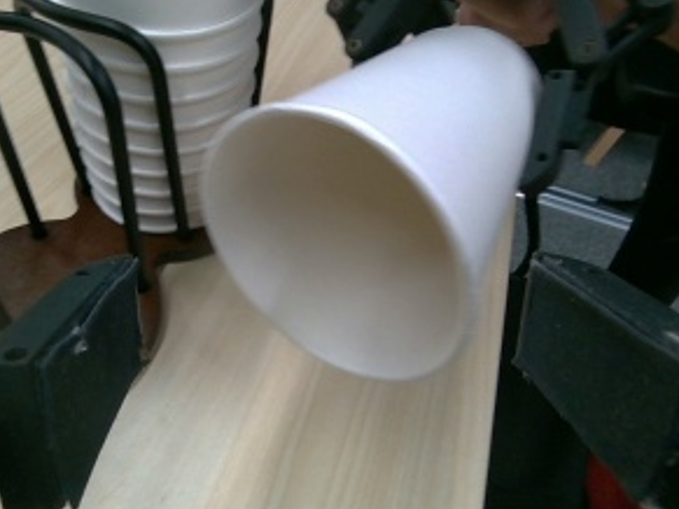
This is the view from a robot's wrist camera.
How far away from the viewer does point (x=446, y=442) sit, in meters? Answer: about 0.238 m
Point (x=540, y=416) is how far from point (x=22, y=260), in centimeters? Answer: about 29.9 cm
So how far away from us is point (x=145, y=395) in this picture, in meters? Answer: about 0.219 m
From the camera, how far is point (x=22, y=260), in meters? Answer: about 0.235 m
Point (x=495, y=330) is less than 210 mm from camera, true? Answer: no
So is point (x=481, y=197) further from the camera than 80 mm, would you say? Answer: yes
